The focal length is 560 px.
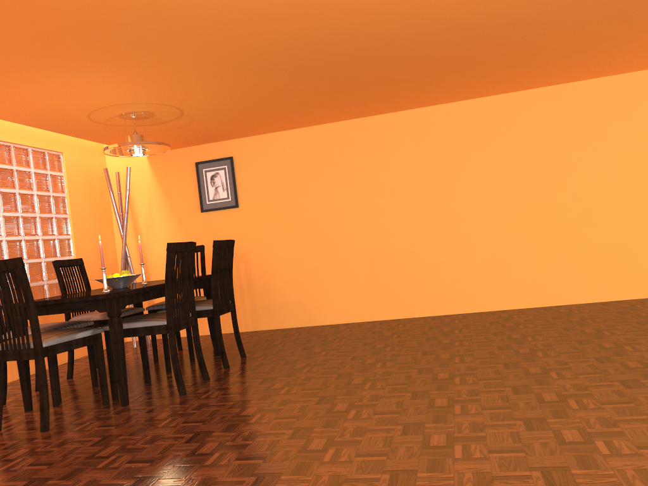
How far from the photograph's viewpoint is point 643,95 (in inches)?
167

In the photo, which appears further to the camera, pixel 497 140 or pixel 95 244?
pixel 95 244

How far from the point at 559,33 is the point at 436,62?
27.4 inches

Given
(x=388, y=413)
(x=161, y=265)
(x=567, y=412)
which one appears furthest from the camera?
(x=161, y=265)

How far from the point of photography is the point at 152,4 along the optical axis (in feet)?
7.24

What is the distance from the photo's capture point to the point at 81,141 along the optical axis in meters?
4.96

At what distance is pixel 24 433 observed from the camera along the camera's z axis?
8.42 ft

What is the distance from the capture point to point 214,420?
2.41 meters

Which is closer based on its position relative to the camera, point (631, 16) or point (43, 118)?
point (631, 16)

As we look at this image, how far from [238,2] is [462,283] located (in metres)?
3.02

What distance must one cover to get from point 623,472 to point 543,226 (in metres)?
3.15

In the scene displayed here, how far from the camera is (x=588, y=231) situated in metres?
4.34

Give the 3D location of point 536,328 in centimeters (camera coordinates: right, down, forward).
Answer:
(136, 55, 358)

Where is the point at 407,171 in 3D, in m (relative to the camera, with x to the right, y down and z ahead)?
(0.69, -0.59, 4.65)

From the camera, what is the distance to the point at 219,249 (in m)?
3.55

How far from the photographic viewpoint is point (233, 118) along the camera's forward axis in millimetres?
4223

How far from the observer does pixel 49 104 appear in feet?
11.0

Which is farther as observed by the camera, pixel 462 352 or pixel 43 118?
pixel 43 118

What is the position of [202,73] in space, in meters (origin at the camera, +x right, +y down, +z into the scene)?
(-0.67, -0.94, 3.10)

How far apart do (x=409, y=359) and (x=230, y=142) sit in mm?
2747

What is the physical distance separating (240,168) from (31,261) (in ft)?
6.00

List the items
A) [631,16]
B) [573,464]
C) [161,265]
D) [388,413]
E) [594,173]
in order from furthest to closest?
1. [161,265]
2. [594,173]
3. [631,16]
4. [388,413]
5. [573,464]

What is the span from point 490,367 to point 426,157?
2269 millimetres
